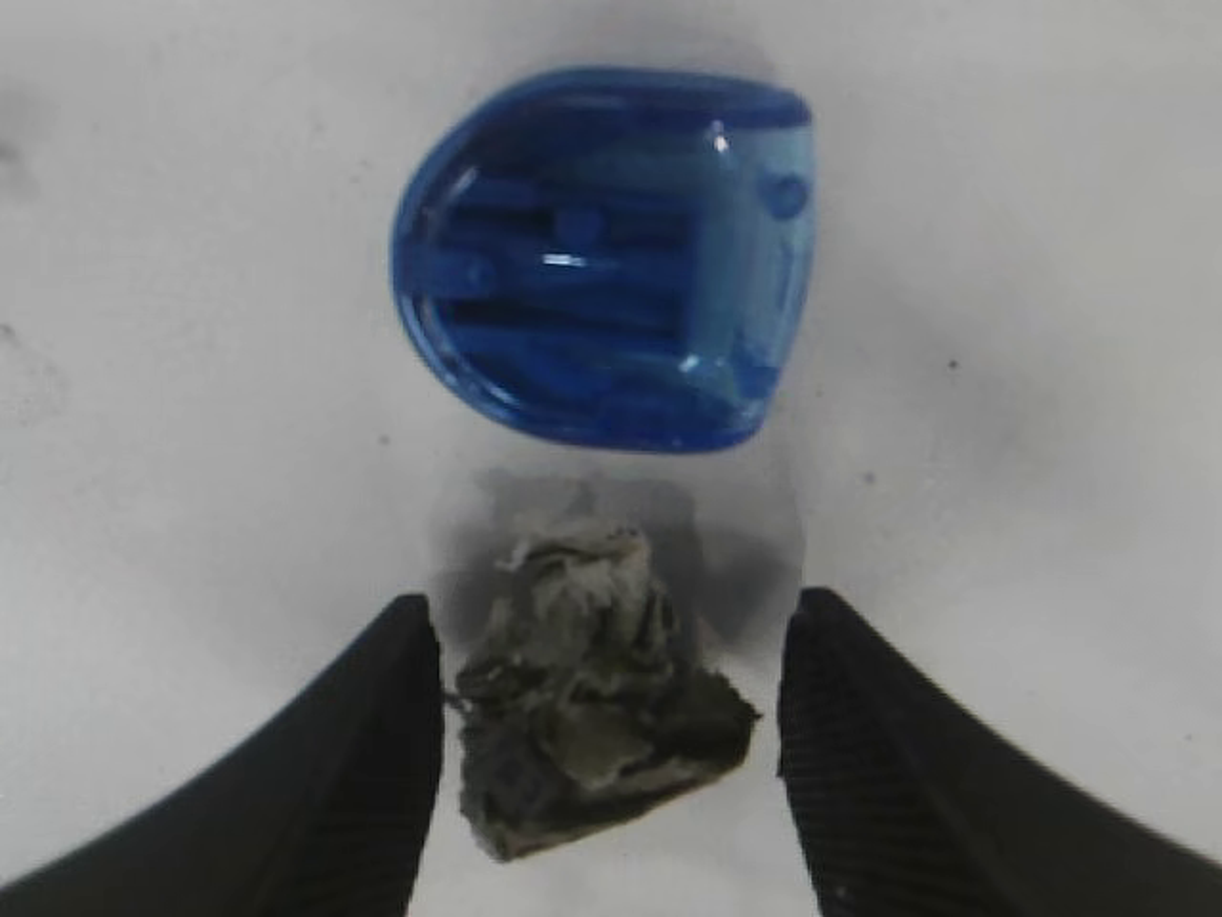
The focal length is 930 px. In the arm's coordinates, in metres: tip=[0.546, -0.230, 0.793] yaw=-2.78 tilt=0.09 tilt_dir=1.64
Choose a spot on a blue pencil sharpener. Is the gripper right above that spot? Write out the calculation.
Blue pencil sharpener: pixel (602, 260)
Where the gripper would land: (606, 619)
Gap right in the image ≈ 0.000 m
Gap up in the image ≈ 0.050 m
Image right, in the arm's axes = (cos(yaw), sin(yaw)) = (cos(-2.78), sin(-2.78)) = (-0.935, -0.354)
Image up, in the arm's axes = (-sin(yaw), cos(yaw)) = (0.354, -0.935)
Move = gap right × image right + gap up × image up = 0.000 × (-0.935, -0.354) + 0.050 × (0.354, -0.935) = (0.018, -0.047) m
Goal = tip + move = (0.546, -0.230) + (0.018, -0.047) = (0.564, -0.277) m
Distance to move = √(0.018² + (-0.047)²) = 0.050 m
Lined up (within 0.02 m)? 0.050 ≥ 0.02, so no
